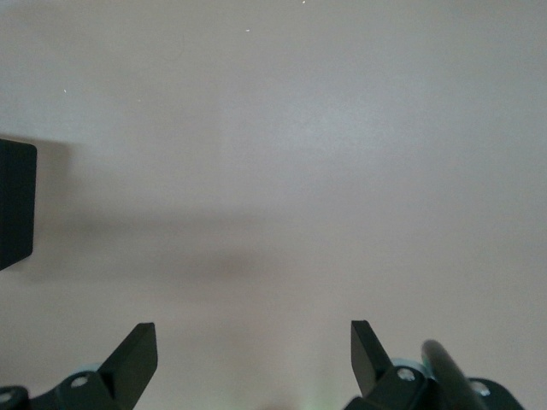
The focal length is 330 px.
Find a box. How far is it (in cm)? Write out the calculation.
Location: (15, 201)
Endpoints: (18, 142), (18, 261)
Apparent size = 261 - 142 = 119 px
Physical size: about 22.3 cm
Depth = focal length * physical size / apparent size = 330 * 22.3 / 119 = 61.8 cm
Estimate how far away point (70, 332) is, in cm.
68.8
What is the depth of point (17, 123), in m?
0.631
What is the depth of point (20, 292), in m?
0.677
